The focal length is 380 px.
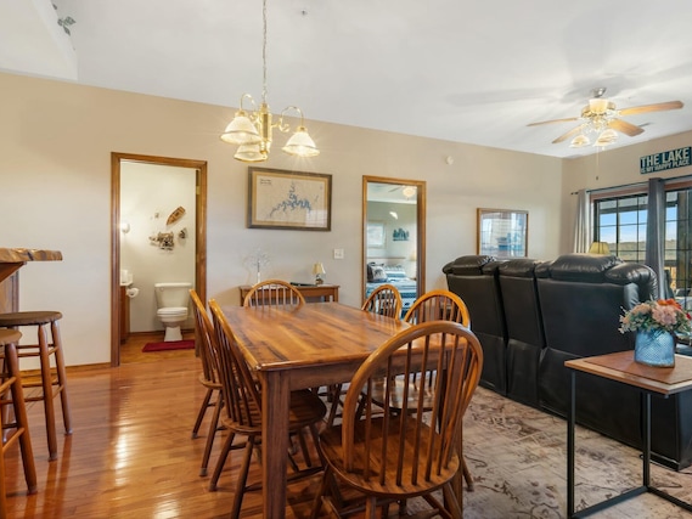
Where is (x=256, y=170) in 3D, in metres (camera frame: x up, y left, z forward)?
(0.98, 1.00, 4.22)

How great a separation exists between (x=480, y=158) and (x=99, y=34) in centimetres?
474

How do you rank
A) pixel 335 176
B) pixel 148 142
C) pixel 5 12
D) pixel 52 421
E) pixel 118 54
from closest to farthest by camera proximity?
1. pixel 52 421
2. pixel 5 12
3. pixel 118 54
4. pixel 148 142
5. pixel 335 176

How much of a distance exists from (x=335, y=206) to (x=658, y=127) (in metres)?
4.09

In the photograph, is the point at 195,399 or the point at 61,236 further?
the point at 61,236

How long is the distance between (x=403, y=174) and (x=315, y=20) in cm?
264

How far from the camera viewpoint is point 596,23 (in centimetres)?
274

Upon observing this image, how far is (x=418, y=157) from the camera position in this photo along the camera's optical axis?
5.17 metres

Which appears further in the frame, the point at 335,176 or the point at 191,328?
the point at 191,328

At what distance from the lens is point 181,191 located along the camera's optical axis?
546cm

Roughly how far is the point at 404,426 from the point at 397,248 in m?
7.43

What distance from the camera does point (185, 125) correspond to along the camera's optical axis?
392cm

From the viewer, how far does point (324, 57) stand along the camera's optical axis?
3.17m

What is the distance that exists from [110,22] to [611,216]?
6.57 m

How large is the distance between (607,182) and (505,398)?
4449mm

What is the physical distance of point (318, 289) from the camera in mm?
4186

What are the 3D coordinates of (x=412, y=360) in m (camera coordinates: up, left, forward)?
(-0.37, -0.25, 1.42)

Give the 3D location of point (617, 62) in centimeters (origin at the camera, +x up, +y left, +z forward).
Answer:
(166, -228, 326)

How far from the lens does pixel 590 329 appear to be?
91.4 inches

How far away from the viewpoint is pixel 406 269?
27.4 ft

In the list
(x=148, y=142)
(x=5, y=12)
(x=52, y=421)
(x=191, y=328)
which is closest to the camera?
(x=52, y=421)

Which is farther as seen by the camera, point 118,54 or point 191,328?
point 191,328

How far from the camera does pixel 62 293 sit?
3497 mm
